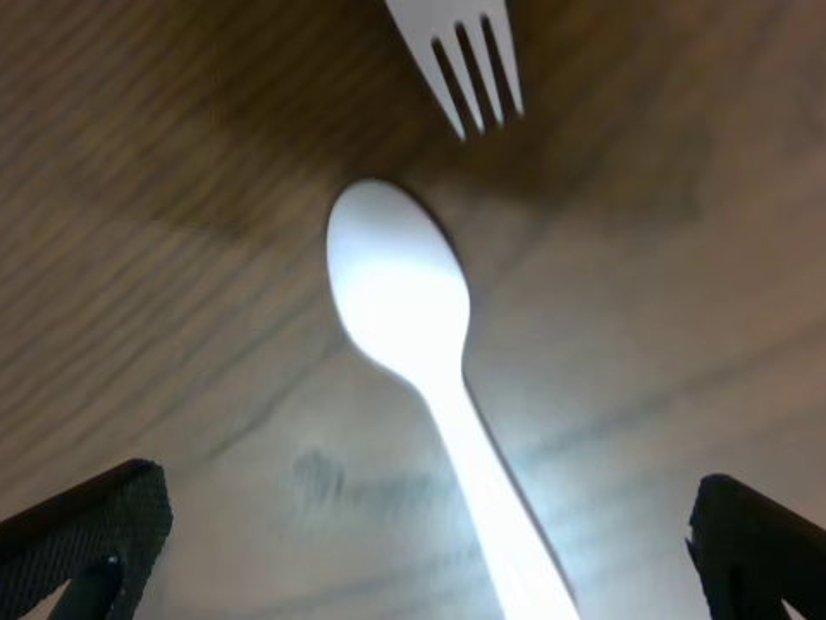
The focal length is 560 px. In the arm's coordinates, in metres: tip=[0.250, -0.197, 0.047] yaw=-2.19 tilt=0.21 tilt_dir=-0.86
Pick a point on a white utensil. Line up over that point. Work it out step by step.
White utensil: pixel (398, 278)
Spot straight below the gripper: (414, 385)
Offset right in the picture ≈ -0.004 m
Offset up in the picture ≈ 0.030 m
Picture right, in the arm's axes = (cos(yaw), sin(yaw)) = (cos(-2.19), sin(-2.19)) = (-0.580, -0.814)
Picture up, in the arm's axes = (-sin(yaw), cos(yaw)) = (0.814, -0.580)
Move = offset right × picture right + offset up × picture up = -0.004 × (-0.580, -0.814) + 0.030 × (0.814, -0.580) = (0.027, -0.014) m
Target = tip + move = (0.250, -0.197) + (0.027, -0.014) = (0.277, -0.211) m
Length of the move = √(0.027² + (-0.014)²) = 0.030 m
Lined up before moving (within 0.02 m)? 0.030 ≥ 0.02, so no
